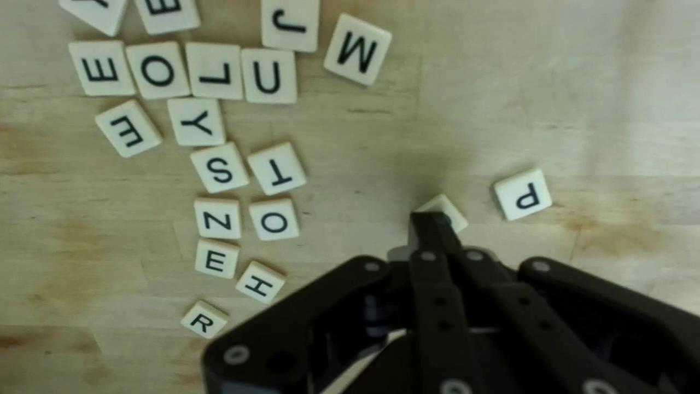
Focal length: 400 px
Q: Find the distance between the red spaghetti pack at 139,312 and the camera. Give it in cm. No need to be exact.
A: Not in frame
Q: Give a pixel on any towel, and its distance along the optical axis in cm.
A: Towel not visible
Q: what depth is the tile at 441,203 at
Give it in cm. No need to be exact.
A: 17 cm
